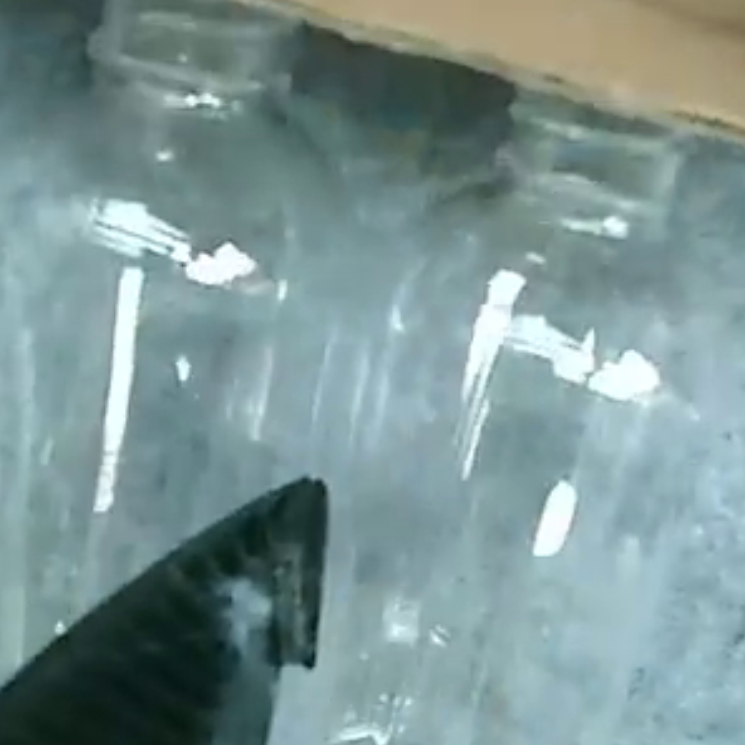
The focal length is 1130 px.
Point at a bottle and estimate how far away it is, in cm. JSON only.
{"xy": [529, 436], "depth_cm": 15.0}
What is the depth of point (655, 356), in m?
0.14
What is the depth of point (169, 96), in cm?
13.4
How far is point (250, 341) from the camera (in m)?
0.15
